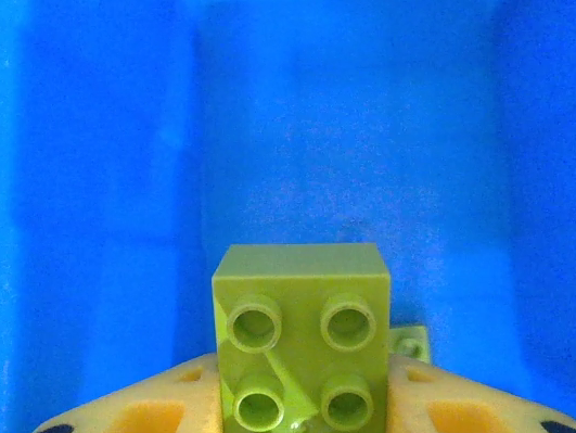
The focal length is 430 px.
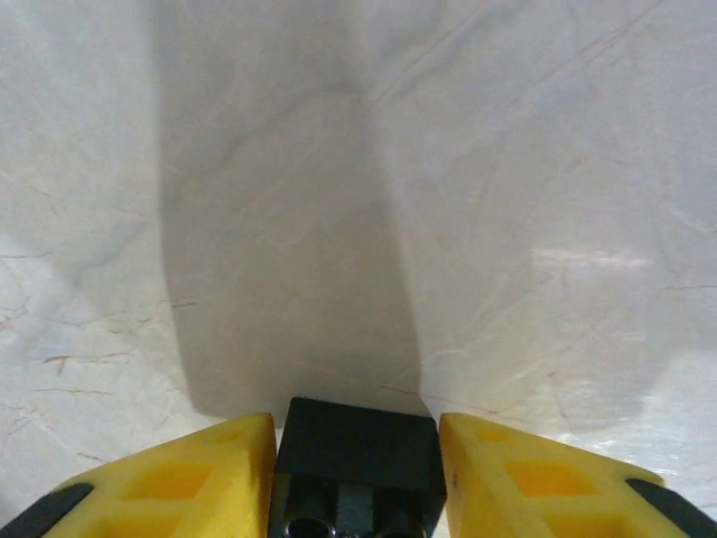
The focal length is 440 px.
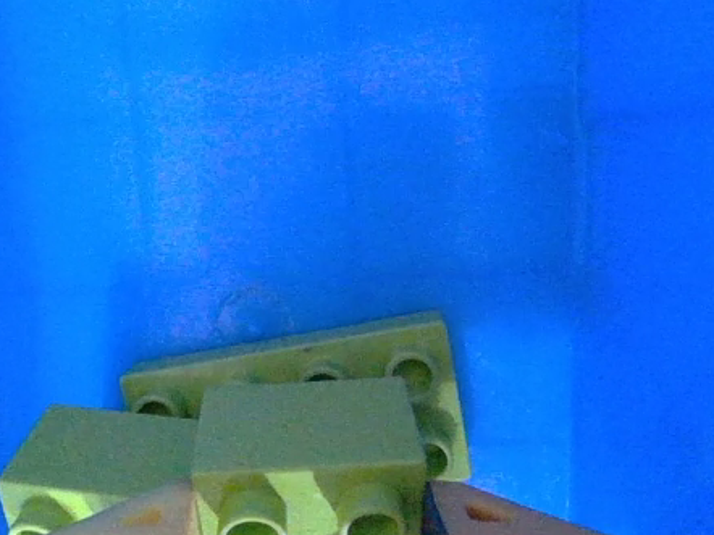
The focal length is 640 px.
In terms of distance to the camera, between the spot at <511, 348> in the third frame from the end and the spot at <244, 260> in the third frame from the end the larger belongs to the spot at <511, 348> in the third frame from the end.
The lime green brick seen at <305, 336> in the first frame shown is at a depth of 3.0 inches.
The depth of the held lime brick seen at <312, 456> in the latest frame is 3.2 inches.
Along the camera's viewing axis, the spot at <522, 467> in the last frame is 5.1 inches out.
